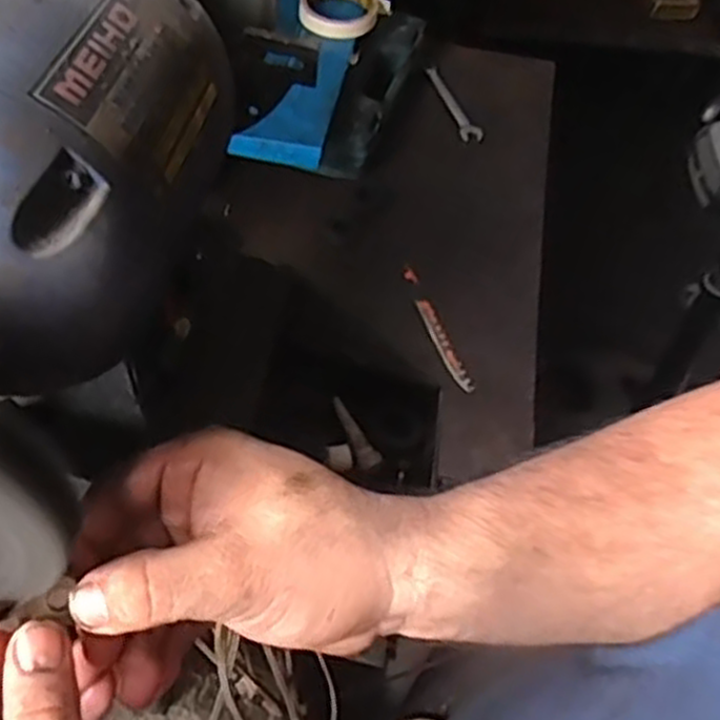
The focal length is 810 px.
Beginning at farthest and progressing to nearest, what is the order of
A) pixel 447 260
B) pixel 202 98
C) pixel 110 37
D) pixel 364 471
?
pixel 447 260, pixel 364 471, pixel 202 98, pixel 110 37

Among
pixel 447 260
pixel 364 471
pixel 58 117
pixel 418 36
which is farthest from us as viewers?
pixel 418 36

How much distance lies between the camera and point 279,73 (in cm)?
39.6

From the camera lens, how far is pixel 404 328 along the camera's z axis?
78.6 centimetres

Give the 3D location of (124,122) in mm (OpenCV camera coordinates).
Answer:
(-78, -79, 255)

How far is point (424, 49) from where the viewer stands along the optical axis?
40.78 inches

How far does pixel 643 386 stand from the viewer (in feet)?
5.948

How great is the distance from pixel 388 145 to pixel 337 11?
0.192 m

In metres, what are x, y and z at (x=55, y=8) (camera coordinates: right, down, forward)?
(-0.103, -0.119, 0.254)

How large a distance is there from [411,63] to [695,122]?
1.546 metres

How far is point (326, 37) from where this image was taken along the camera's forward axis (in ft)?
2.956

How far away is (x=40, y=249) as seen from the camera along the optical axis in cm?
23.5

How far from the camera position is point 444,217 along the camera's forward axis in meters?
0.889

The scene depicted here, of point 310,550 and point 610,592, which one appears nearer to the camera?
point 310,550

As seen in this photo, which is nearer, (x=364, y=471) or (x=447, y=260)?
(x=364, y=471)

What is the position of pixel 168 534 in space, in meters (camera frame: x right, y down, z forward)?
(-0.073, 0.065, 0.311)

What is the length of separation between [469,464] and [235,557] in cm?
47.8

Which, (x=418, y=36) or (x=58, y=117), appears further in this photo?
(x=418, y=36)

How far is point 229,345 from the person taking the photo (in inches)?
18.39

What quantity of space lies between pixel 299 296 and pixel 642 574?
0.743 feet

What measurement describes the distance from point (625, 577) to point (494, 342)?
482mm

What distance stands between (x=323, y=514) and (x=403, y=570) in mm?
33

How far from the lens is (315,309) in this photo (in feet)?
1.529
